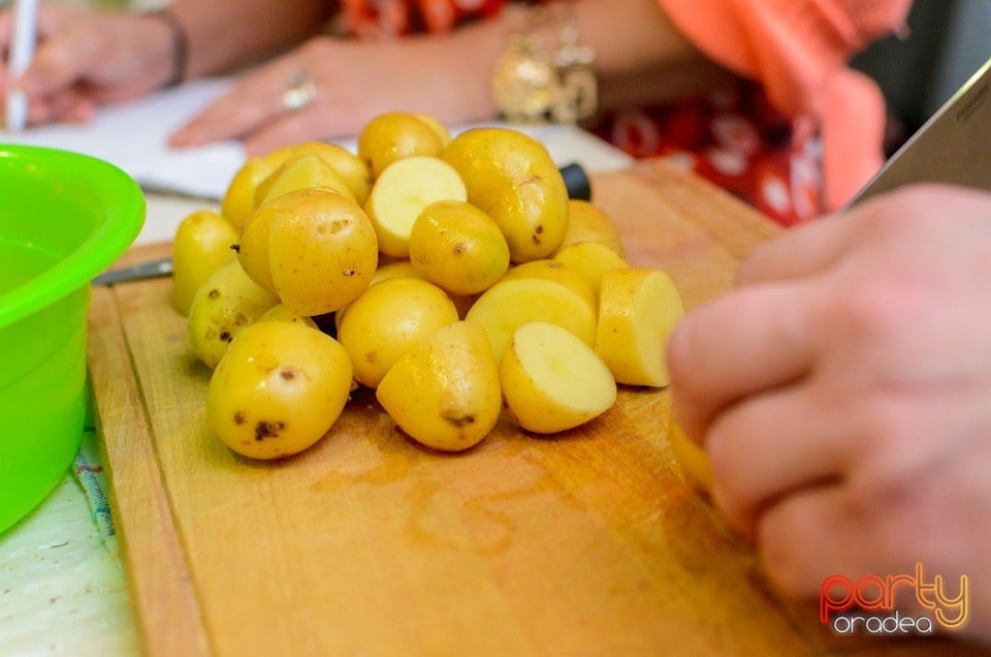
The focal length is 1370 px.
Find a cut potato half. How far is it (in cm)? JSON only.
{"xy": [531, 308], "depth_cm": 49.2}
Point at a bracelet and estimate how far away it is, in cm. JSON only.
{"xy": [177, 47], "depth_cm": 98.9}
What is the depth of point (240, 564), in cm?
42.2
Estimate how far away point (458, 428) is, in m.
0.45
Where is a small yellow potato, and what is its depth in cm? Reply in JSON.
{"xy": [278, 389], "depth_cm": 44.8}
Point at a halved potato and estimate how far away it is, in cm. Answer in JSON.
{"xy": [553, 379], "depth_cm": 46.5}
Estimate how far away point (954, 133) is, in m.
0.46
